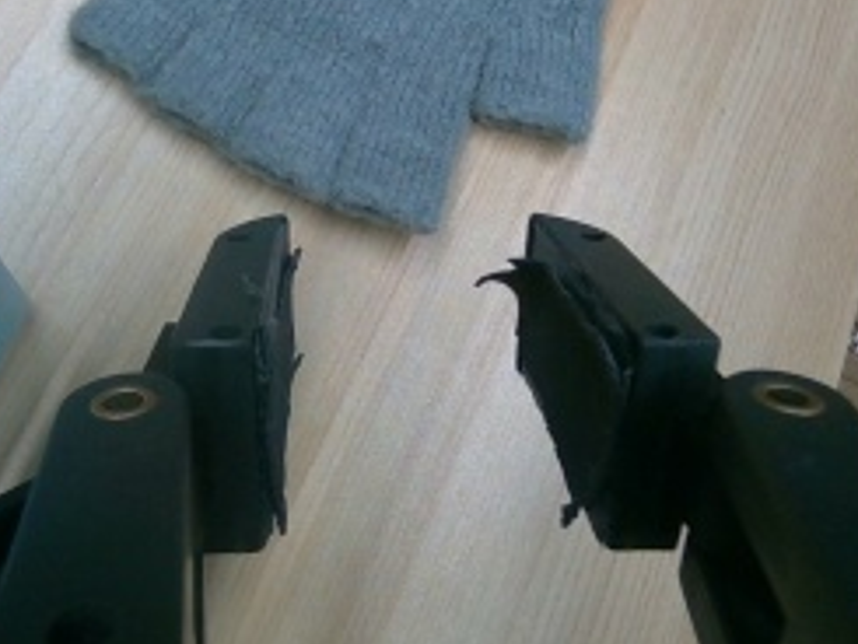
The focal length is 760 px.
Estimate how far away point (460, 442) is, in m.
0.166
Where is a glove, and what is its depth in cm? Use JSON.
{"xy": [337, 12], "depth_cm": 18.5}
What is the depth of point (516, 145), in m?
0.186
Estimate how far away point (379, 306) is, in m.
0.170
